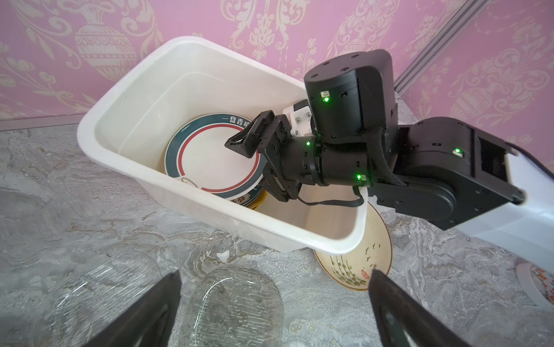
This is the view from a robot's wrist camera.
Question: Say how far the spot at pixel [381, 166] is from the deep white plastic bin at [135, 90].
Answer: 29.6 cm

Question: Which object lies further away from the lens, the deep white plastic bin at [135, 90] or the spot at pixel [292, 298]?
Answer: the spot at pixel [292, 298]

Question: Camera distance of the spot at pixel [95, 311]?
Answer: 26.9 cm

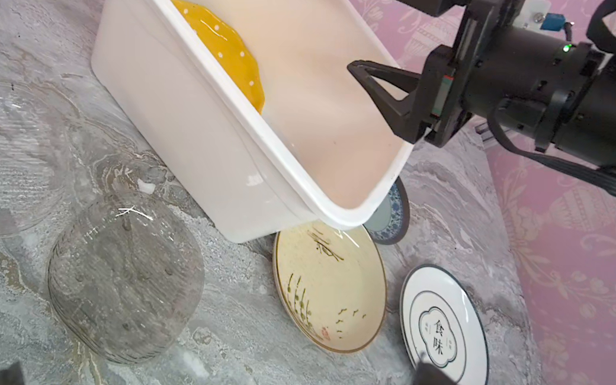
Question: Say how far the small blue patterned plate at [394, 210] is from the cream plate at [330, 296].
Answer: 20.5 cm

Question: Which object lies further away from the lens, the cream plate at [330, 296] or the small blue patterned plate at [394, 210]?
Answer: the small blue patterned plate

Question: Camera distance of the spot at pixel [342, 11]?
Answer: 46.2 cm

